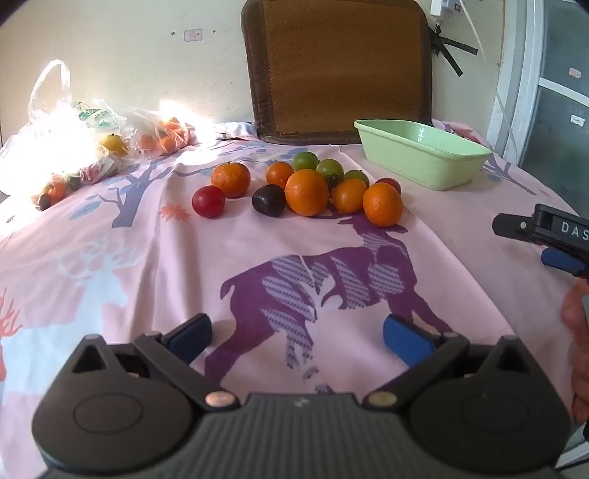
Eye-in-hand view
Need depth of the spot at (497, 295) from the camera. Give it in cm. A rough figure will do. Just the number.

17

In this image, which is closer: the spot at (451, 345) or the spot at (281, 25)?

spot at (451, 345)

I'd like the distance from the camera to the spot at (337, 84). Give it in cm. A rough figure will do. Just the number.

45

How far off is the spot at (457, 308) from whoever took this picture? Give it in cm. A rough figure will do. Just the number.

16

95cm — is the spot at (405, 123) closer than that to the camera? True or false?

True.

